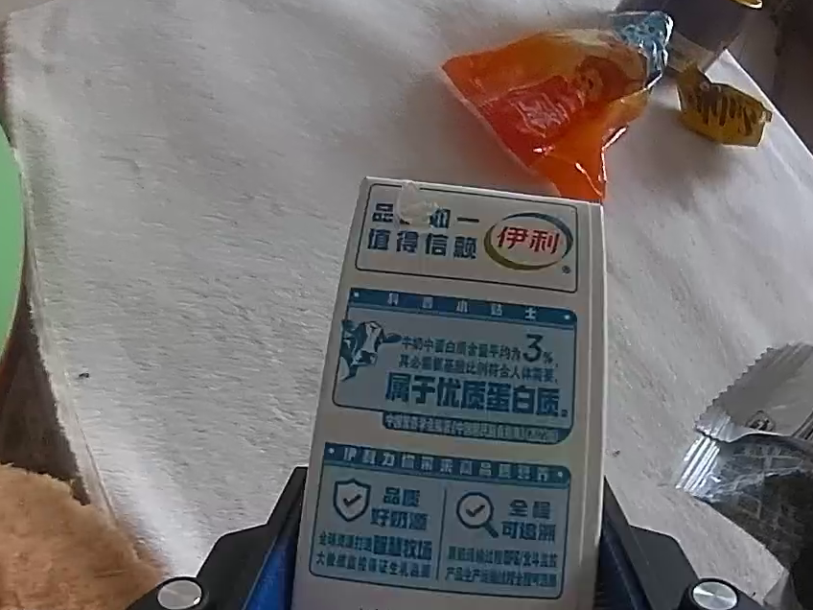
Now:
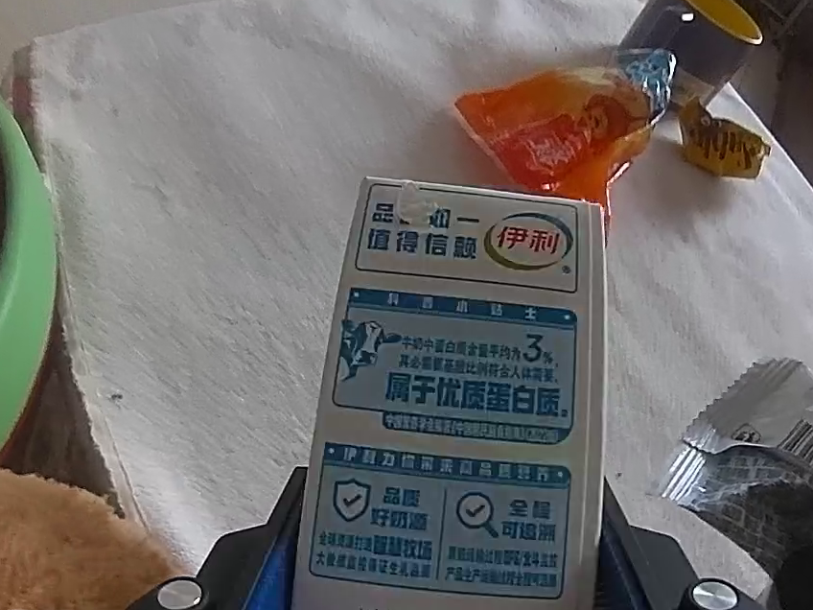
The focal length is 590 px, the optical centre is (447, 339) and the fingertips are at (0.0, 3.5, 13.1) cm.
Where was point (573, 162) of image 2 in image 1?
[566, 124]
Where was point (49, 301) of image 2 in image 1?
[16, 278]
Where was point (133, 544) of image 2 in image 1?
[94, 532]
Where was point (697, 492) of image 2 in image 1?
[712, 483]
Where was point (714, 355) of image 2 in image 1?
[715, 324]
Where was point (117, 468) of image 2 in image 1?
[83, 451]
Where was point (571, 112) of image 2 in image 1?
[564, 74]
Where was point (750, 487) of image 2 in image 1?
[766, 478]
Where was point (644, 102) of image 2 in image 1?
[641, 63]
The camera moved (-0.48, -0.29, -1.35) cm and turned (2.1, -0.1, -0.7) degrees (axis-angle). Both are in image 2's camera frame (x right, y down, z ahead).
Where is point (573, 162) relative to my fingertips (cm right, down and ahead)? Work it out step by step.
In image 1: (566, 124)
Lens distortion: too large to triangulate
Depth by eye ≈ 27.6 cm
Right of the camera ≈ 6.2 cm
Down from the camera ≈ -8.7 cm
Offset = (right, down, depth) − fingertips = (6.2, -8.7, 27.6) − (0.0, 3.5, 13.1) = (6.2, -12.2, 14.5) cm
Would closing now pinch that exact spot? no
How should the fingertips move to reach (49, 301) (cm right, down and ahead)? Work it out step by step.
In image 1: (16, 278)
Lens distortion: too large to triangulate
Depth by eye ≈ 17.3 cm
Right of the camera ≈ -14.0 cm
Down from the camera ≈ -1.3 cm
Offset = (right, down, depth) − fingertips = (-14.0, -1.3, 17.3) − (0.0, 3.5, 13.1) = (-14.0, -4.8, 4.2) cm
Would closing now pinch that exact spot? no
